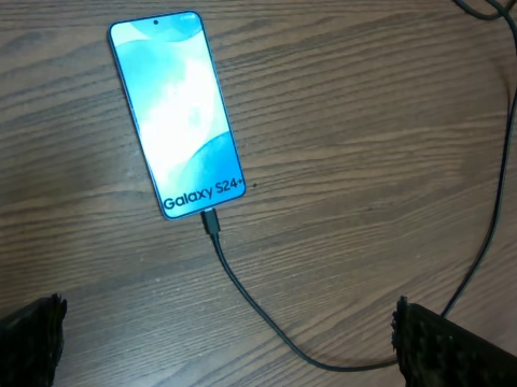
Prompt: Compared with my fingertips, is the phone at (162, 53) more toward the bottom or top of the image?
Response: The phone at (162, 53) is nearer the top of the image than the fingertips.

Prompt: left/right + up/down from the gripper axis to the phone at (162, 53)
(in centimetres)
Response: The in-plane displacement from the gripper axis to the phone at (162, 53) amounts to 5.4cm left and 5.1cm up.

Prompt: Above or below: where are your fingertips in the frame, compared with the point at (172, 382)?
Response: In the frame, the fingertips are above the point at (172, 382).

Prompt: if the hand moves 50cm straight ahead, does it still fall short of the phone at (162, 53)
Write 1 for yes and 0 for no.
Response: 0

